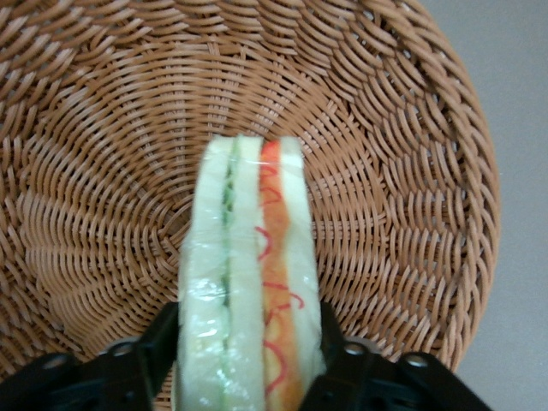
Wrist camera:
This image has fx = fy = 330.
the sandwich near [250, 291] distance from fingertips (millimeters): 39
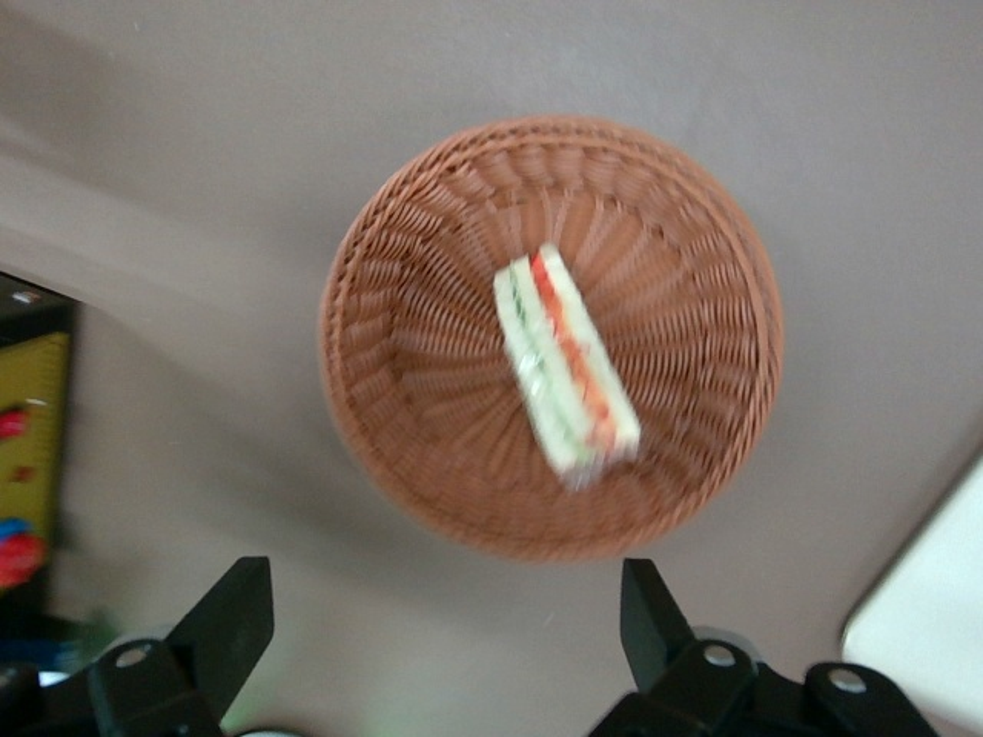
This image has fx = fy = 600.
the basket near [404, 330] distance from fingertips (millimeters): 284
